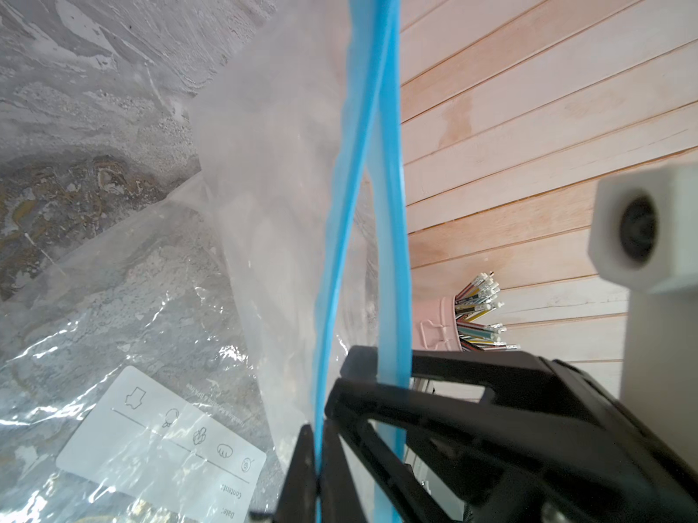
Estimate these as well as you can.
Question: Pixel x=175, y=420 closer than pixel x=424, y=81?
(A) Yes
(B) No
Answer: A

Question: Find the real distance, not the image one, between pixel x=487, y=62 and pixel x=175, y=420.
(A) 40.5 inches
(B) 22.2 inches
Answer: B

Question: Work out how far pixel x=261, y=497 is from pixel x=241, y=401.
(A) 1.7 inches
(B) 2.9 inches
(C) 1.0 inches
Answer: B

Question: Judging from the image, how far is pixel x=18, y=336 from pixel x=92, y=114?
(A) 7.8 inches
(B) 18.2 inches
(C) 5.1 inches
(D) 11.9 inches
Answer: C

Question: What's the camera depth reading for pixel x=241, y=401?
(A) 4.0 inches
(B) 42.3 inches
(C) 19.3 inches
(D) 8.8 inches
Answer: D

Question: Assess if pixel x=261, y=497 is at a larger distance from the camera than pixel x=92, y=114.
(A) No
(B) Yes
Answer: B

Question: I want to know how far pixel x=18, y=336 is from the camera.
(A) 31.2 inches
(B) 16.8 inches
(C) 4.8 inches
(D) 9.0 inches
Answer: C

